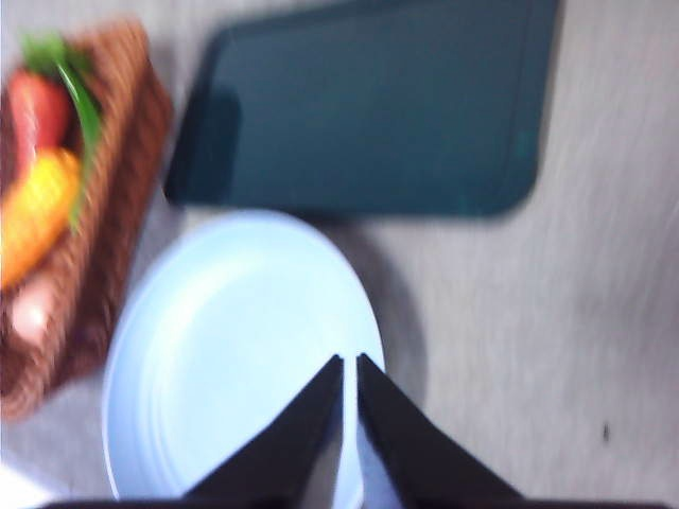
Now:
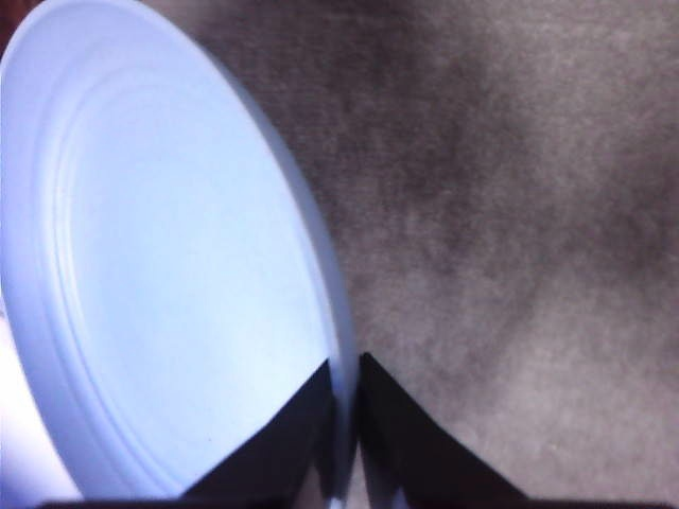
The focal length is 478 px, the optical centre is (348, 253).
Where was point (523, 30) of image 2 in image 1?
[442, 271]
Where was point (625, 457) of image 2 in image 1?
out of view
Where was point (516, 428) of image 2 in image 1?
out of view
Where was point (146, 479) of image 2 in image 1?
out of view
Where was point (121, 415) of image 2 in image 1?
out of view
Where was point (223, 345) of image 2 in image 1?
hidden
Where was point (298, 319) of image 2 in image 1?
hidden
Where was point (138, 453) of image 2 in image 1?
out of view
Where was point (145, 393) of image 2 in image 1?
out of view
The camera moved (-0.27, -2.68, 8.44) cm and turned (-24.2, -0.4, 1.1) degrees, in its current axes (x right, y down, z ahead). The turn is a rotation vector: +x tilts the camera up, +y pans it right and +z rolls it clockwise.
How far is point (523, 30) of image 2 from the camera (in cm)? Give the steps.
Same point in image 1: (442, 271)
Lens distortion: small
With the camera's turn undone = (442, 271) rotated by (24.2, 0.4, -1.1) degrees = (451, 57)
Shift in x = 451 - 523 = -72 px
Pixels from centre = 451 - 348 = 103 px
Depth = (focal length · move right - pixels from centre · move ahead) / shift = (478 · (-0.27) - 103 · 8.44) / (-72) = (-129.06 - 869.32) / (-72) = -998.38 / (-72) = 13.9 cm
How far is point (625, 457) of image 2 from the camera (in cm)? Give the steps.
Same point in image 1: out of view, so can't triangulate
Depth ≈ 14.3 cm
